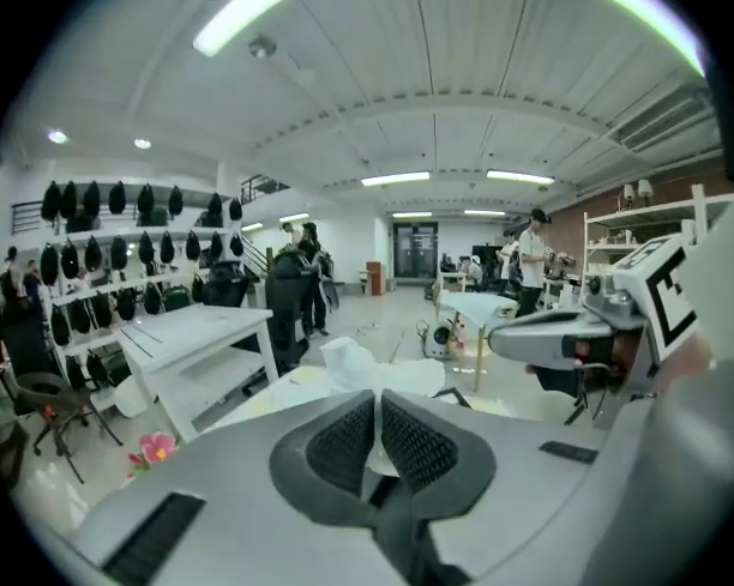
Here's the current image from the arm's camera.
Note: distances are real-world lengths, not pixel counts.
The segment joining the spot at pixel x=533, y=388 and the spot at pixel x=492, y=409 has a length of 1.5 m.
The extra depth of the spot at pixel x=485, y=157 over the spot at pixel x=533, y=388 is 1.3 m.
With the spot at pixel x=492, y=409 set to zero depth, the spot at pixel x=390, y=349 sits at 1.7 m.
The distance between the camera and the spot at pixel x=408, y=133 comes out to 2.1 m.
Along the camera's viewing axis, the spot at pixel x=254, y=162 is 2.4 m out.
The vector from the spot at pixel x=301, y=181 to the spot at pixel x=408, y=133 has a length of 2.4 m.
The estimated depth of the spot at pixel x=301, y=181 from the camera is 3.4 m.
